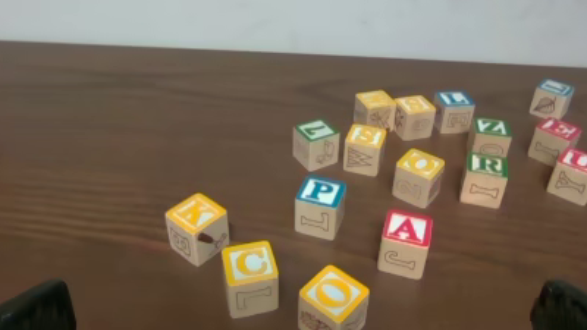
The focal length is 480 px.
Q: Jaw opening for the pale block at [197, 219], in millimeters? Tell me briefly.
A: The estimated width of the pale block at [197, 219] is 44 mm.
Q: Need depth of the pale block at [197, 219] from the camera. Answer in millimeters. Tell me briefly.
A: The distance from the camera to the pale block at [197, 219] is 311 mm.
